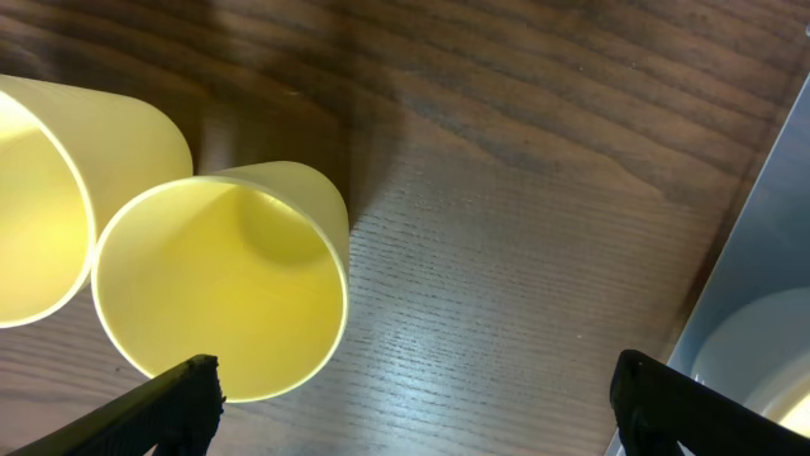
> Relative to the hand, does the yellow cup at pixel (91,146) fall on the left or right?
left
> How far up or down in the gripper frame must the TCP shift to be aligned with the yellow cup at pixel (91,146) (centimeters)? Roughly is fine.
up by 4
> How far forward must the end effector still travel before its fingertips draw even with the yellow cup at pixel (91,146) (centimeters)? Roughly is fine. Leave out the unit.
5
